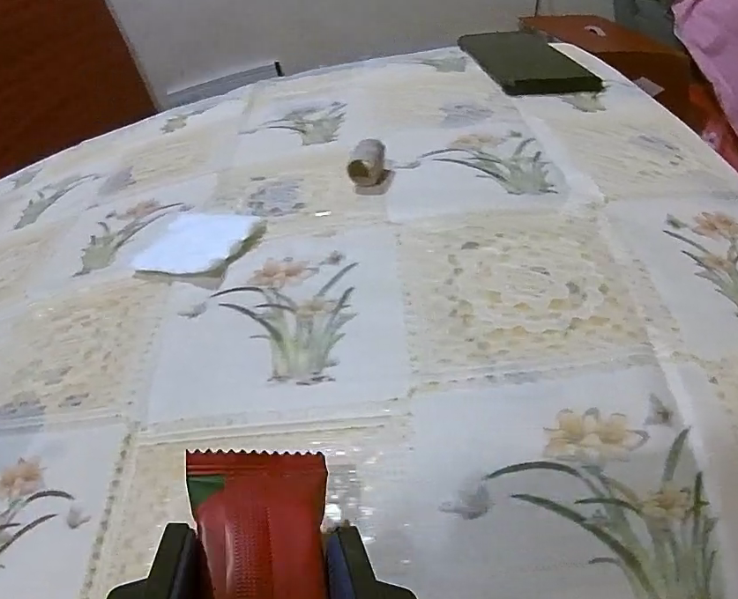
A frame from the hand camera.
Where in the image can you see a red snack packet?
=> <259, 559>
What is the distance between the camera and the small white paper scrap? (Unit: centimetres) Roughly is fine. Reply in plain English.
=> The camera sees the small white paper scrap at a depth of 27 cm.
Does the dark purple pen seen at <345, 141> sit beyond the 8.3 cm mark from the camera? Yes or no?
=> The camera can't see the dark purple pen from here.
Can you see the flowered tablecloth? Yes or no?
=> yes
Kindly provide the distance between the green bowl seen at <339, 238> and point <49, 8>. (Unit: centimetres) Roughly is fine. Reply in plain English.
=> I can't spot any green bowl.
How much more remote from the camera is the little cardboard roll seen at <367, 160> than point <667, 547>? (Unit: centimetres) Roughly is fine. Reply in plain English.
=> The offset in depth of the little cardboard roll seen at <367, 160> relative to point <667, 547> is 16 cm.
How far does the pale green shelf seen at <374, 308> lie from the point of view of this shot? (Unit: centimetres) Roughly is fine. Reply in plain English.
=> I can't tell, because I don't see any pale green shelf.
